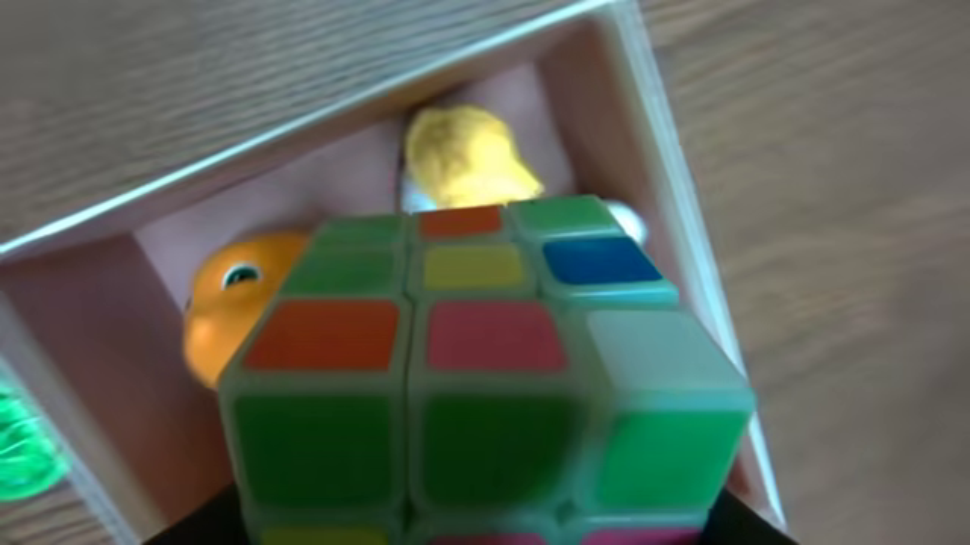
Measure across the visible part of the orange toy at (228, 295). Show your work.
Actual span ~ 5.0 cm
Opposite edges: (187, 361), (266, 234)
Span in the image = sqrt((266 - 187)**2 + (361 - 234)**2) = 150 px
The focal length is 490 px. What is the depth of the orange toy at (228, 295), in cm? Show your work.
Distance = focal length * actual span / span in the image = 490 * 5.0 / 150 = 16.3 cm
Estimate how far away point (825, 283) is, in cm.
26.8
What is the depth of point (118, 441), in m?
0.150
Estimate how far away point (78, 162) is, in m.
0.199
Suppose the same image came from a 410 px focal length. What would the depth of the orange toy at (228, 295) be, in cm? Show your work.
Distance = focal length * actual span / span in the image = 410 * 5.0 / 150 = 13.7 cm
